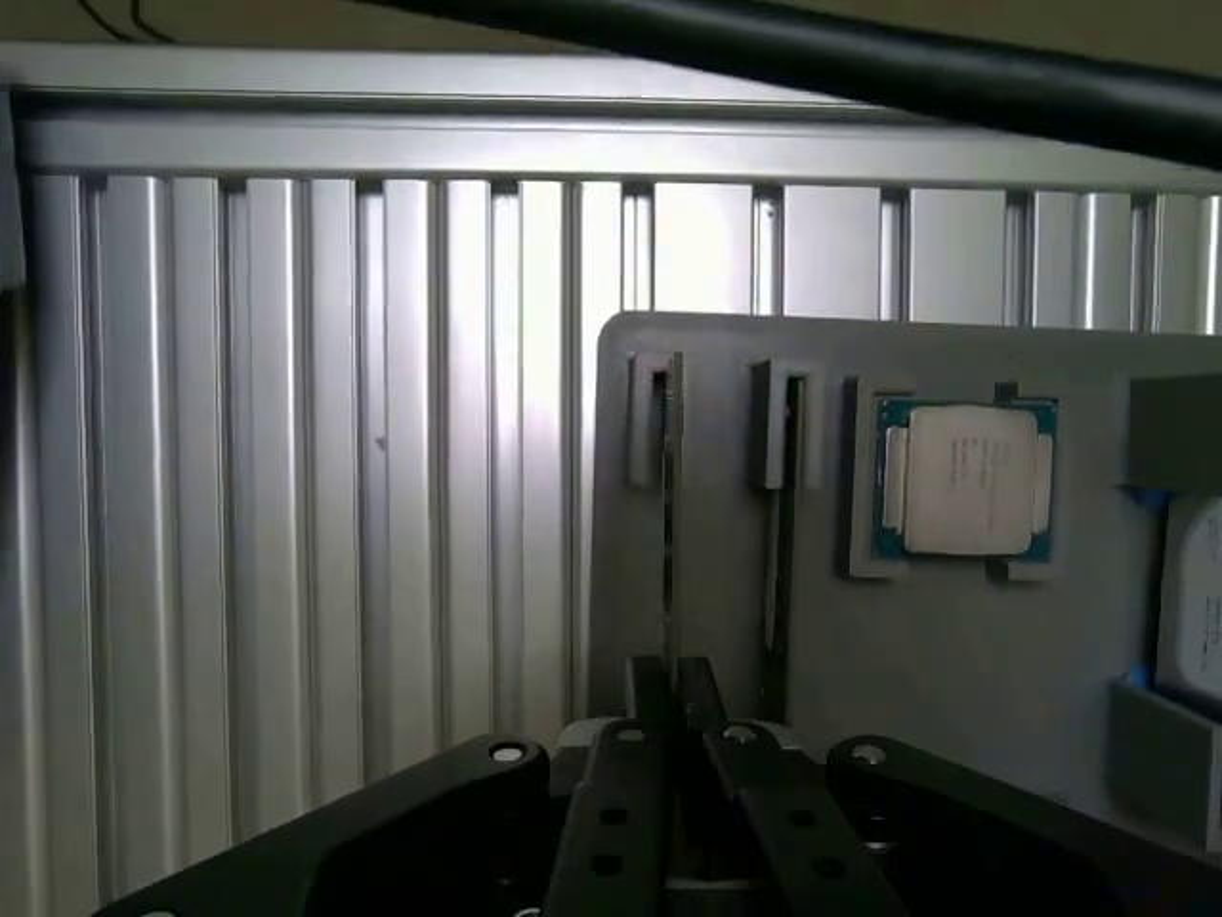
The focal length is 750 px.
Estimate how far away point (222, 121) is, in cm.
22.0
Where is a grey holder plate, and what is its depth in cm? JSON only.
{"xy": [961, 663], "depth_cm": 22.7}
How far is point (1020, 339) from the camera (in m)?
0.225
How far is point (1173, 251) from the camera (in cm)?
23.4
